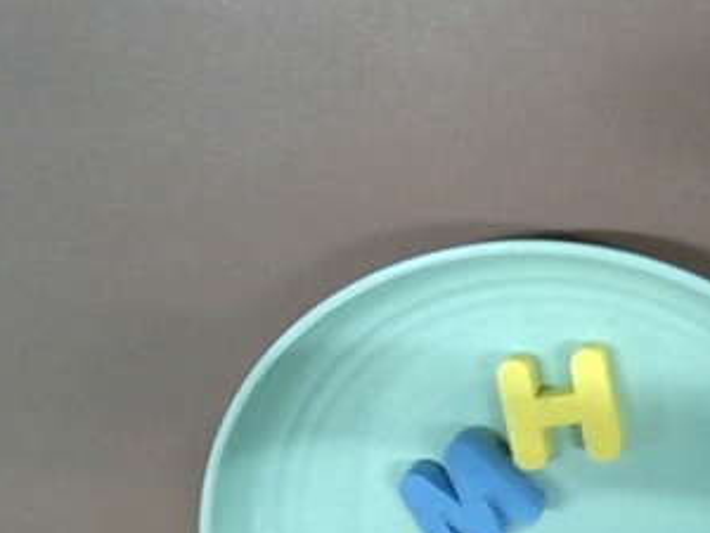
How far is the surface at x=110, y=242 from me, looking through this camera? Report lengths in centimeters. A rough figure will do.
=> approx. 29 centimeters
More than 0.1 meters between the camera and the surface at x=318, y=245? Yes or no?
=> yes
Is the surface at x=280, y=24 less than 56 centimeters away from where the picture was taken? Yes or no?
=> yes
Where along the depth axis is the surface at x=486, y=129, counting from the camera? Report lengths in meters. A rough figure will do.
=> approx. 0.24 meters
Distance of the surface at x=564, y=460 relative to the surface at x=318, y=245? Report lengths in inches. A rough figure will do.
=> approx. 4 inches
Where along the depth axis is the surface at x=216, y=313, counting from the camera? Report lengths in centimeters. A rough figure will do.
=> approx. 28 centimeters
